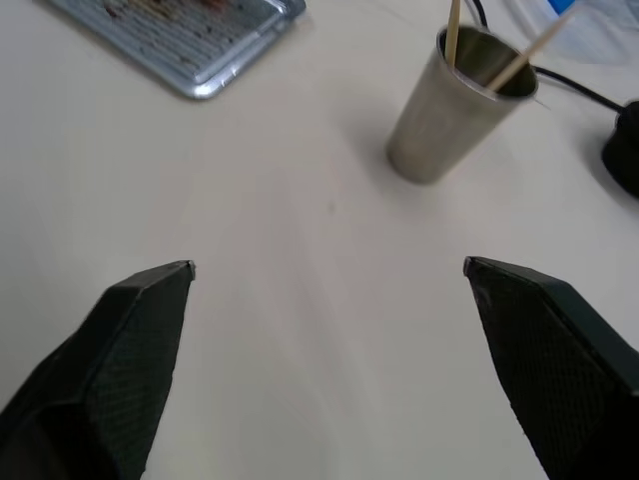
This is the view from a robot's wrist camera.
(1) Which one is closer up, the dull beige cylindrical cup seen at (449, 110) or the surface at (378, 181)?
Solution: The nearer to the camera, of the dull beige cylindrical cup seen at (449, 110) and the surface at (378, 181), is the dull beige cylindrical cup seen at (449, 110).
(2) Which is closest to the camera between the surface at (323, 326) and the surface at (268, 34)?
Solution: Depth-wise, of the surface at (323, 326) and the surface at (268, 34), the nearer is the surface at (323, 326).
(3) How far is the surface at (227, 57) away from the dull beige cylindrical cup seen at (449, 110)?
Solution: The straight-line distance between the surface at (227, 57) and the dull beige cylindrical cup seen at (449, 110) is 16.7 centimeters.
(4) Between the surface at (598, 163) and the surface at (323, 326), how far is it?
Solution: Between the surface at (323, 326) and the surface at (598, 163), the distance is 33.1 centimeters.
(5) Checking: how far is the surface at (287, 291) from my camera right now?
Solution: The surface at (287, 291) has a depth from the camera of 21.4 centimeters.
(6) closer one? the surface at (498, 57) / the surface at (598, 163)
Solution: In the depth comparison of the surface at (498, 57) and the surface at (598, 163), the closer one is the surface at (498, 57).
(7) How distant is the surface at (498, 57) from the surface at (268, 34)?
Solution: The Euclidean distance from the surface at (268, 34) to the surface at (498, 57) measures 17.8 centimeters.
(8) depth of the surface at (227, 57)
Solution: The estimated depth of the surface at (227, 57) from the camera is 29.3 centimeters.
